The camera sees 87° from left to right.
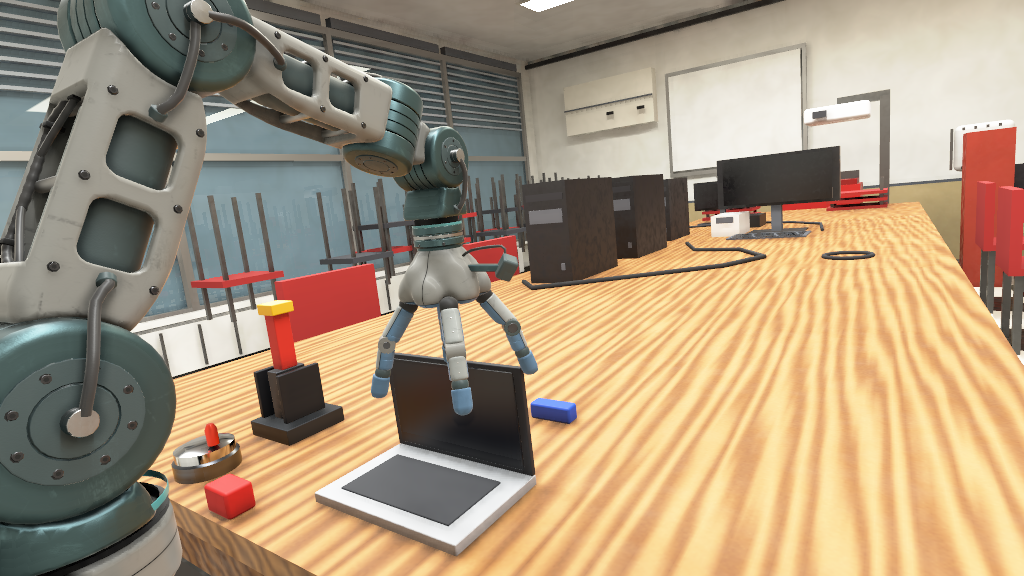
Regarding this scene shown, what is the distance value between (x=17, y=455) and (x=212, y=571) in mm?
606

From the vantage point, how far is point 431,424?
819 millimetres

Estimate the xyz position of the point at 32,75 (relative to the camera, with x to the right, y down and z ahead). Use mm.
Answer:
(-3155, -1398, 3540)

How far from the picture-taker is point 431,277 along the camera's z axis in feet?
1.999

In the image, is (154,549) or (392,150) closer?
(154,549)

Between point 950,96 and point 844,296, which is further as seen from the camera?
point 950,96

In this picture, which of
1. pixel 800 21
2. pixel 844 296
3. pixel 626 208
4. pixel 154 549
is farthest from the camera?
pixel 800 21

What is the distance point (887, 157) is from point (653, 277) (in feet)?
14.082

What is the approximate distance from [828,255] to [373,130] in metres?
2.416

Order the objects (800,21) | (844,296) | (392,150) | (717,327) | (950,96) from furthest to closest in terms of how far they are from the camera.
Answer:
(800,21)
(950,96)
(844,296)
(717,327)
(392,150)

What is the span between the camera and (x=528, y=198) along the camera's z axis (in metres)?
2.413

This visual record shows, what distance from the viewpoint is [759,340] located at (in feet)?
4.181

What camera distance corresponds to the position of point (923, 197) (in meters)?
5.982

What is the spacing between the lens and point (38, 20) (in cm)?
356.3

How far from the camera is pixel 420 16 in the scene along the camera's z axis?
19.627 feet

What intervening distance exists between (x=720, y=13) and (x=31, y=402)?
7841mm

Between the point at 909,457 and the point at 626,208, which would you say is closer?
the point at 909,457

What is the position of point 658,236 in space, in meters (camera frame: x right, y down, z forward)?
(0.879, -0.309, 3.228)

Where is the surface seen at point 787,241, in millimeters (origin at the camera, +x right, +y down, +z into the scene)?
(1550, -262, 3027)

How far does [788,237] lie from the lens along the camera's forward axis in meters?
3.146

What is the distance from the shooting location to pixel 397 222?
4.492 metres

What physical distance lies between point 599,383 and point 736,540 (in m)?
0.528

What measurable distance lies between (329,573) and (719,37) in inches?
303.70
